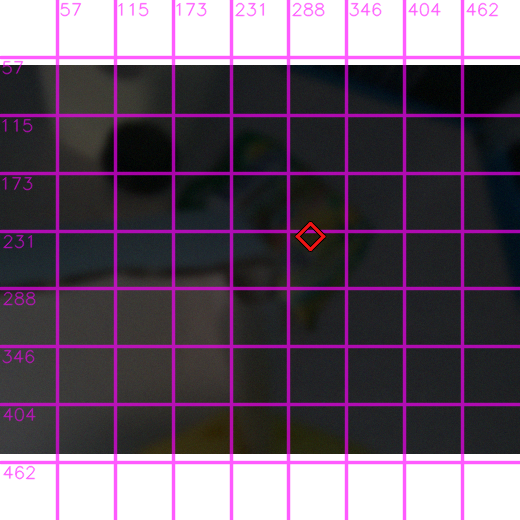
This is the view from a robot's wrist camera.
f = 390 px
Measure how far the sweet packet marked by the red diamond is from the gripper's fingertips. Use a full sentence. The sweet packet marked by the red diamond sits 25.2 centimeters from the gripper's fingertips.
